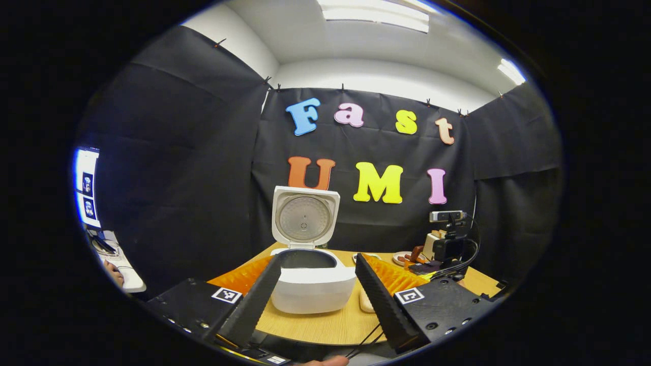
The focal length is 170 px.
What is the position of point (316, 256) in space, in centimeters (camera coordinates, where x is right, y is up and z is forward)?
(-2.9, -28.4, 52.5)

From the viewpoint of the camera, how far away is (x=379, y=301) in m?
0.073

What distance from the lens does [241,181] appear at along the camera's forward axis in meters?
0.911

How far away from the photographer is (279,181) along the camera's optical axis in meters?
1.012

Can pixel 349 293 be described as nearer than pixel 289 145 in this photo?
Yes

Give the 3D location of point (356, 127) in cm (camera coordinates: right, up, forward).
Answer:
(22.4, 46.0, 104.0)

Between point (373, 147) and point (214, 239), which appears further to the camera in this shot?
point (373, 147)

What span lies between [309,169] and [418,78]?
2001mm

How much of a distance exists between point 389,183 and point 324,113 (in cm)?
71.5

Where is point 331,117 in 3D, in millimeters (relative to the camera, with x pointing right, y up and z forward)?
(49, 549, 1056)

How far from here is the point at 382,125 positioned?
102.7 cm

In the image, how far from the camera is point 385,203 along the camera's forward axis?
0.989 meters

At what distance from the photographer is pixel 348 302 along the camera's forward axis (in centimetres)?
37.5

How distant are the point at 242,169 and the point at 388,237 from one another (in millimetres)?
1062

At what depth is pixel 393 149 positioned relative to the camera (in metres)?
1.007

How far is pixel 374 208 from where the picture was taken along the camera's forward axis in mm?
989

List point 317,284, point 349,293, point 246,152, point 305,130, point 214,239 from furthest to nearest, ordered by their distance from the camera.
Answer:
point 305,130 → point 246,152 → point 214,239 → point 349,293 → point 317,284

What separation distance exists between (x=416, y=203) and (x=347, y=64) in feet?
6.317

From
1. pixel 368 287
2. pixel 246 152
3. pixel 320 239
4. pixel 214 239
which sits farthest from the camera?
pixel 246 152

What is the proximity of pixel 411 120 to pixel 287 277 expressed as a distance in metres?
1.294

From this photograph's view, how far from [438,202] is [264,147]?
1279 millimetres

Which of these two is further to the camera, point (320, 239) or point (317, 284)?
point (320, 239)

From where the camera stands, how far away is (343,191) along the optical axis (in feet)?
3.316
